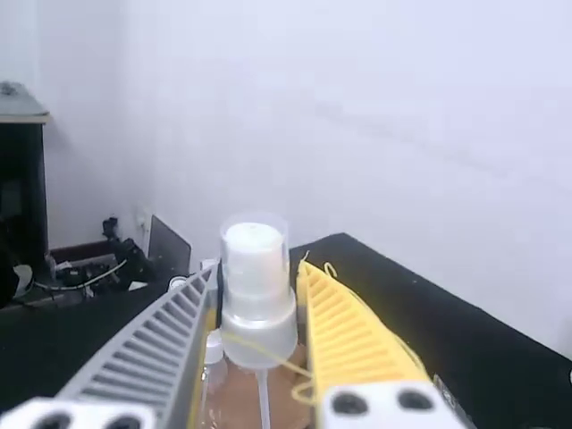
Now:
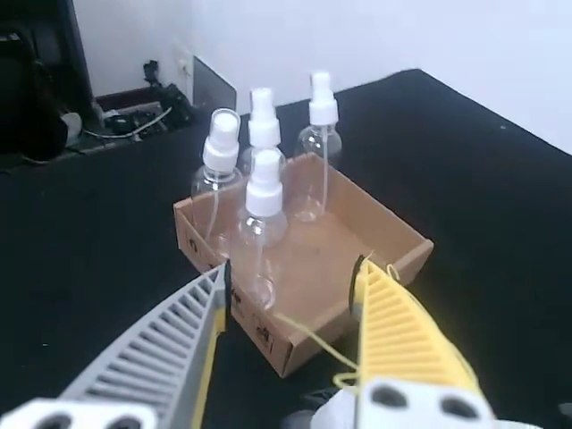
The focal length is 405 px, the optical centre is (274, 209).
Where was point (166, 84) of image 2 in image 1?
[123, 239]
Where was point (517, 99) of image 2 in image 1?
[423, 259]
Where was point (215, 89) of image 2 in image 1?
[171, 245]
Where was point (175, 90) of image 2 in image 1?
[132, 244]
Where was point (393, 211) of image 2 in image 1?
hidden
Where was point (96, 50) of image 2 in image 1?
[59, 207]
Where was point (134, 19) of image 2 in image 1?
[100, 182]
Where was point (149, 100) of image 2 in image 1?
[104, 253]
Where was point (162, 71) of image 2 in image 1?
[120, 227]
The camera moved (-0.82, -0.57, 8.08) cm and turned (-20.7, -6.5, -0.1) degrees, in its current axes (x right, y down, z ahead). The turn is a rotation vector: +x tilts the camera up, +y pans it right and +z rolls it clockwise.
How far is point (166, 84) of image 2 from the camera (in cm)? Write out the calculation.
Same point in image 1: (123, 239)
Lens distortion: small
With the camera's turn undone = (123, 239) rotated by (20.7, 6.5, 0.1) degrees = (169, 91)
Parallax in y = 91 - 84 = 7 px, too small to triangulate
Depth by eye ≈ 171.7 cm
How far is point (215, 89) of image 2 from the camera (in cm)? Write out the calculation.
Same point in image 1: (171, 245)
Lens distortion: small
With the camera's turn undone = (171, 245) rotated by (20.7, 6.5, 0.1) degrees = (217, 96)
Parallax in y = 96 - 89 = 7 px, too small to triangulate
Depth by eye ≈ 138.6 cm
